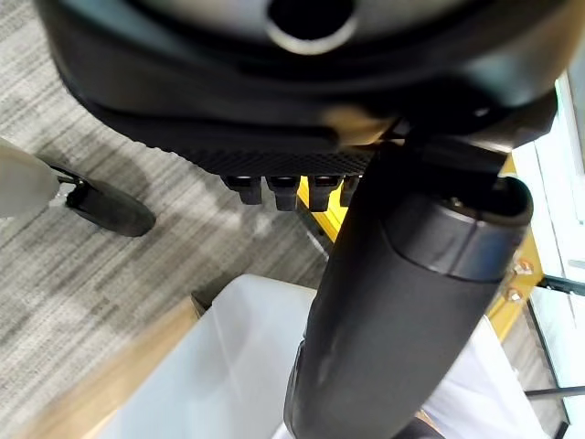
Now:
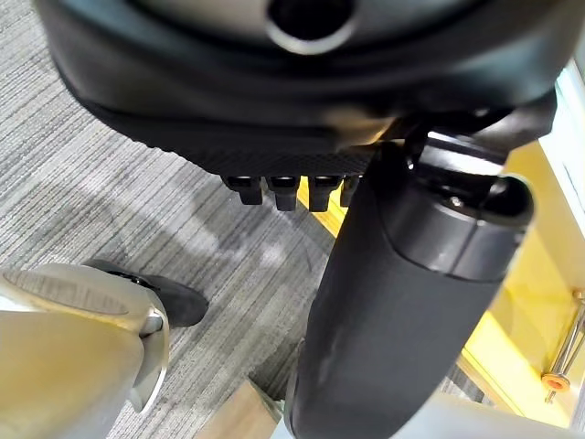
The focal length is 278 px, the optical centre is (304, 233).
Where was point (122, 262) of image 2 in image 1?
[68, 163]
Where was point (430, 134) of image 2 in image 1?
moved
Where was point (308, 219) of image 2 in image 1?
hidden
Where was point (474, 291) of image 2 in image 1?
on the gripper
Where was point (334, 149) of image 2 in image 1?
on the gripper
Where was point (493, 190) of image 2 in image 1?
on the gripper
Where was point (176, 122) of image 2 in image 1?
on the gripper
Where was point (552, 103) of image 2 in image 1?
on the gripper
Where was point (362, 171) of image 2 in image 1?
on the gripper
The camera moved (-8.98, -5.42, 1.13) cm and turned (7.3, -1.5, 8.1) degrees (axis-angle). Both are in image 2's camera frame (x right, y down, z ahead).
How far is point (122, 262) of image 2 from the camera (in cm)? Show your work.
In image 1: (68, 163)
Lens distortion: small
Without the rotation = (68, 163) rotated by (-7.3, 1.5, -8.1) degrees = (79, 233)
Shift in x = 79 - 122 = -43 px
Pixels from centre = 79 - 304 = -225 px
Depth = (focal length * move right - pixels from centre * move ahead) / shift = (278 * (-8.98) - (-225) * 1.13) / (-43) = (-2496.44 - (-254.25)) / (-43) = -2242.19 / (-43) = 52.1 cm
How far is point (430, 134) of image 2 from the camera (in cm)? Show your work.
In image 1: it moved, so can't triangulate
Depth by eye: about 5.9 cm
